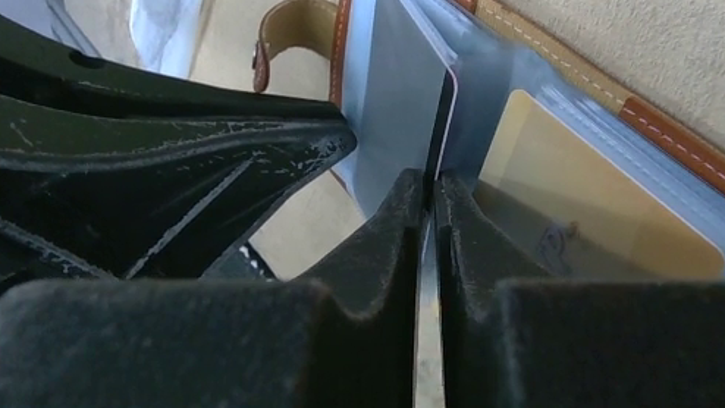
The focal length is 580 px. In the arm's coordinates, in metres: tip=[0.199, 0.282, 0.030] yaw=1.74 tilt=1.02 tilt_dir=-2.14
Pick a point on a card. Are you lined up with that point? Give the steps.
Card: at (402, 84)
Spot straight below the gripper: (483, 163)
Error right in the image ≈ -0.017 m
Error up in the image ≈ 0.022 m
Image right, in the arm's axes = (cos(yaw), sin(yaw)) = (cos(1.74), sin(1.74)) = (-0.168, 0.986)
Image up, in the arm's axes = (-sin(yaw), cos(yaw)) = (-0.986, -0.168)
Move = error right × image right + error up × image up = -0.017 × (-0.168, 0.986) + 0.022 × (-0.986, -0.168) = (-0.019, -0.020) m
Target = tip + move = (0.199, 0.282) + (-0.019, -0.020) = (0.180, 0.262) m
Distance to move = √((-0.019)² + (-0.020)²) = 0.028 m
Lined up (within 0.02 m)? 0.028 ≥ 0.02, so no
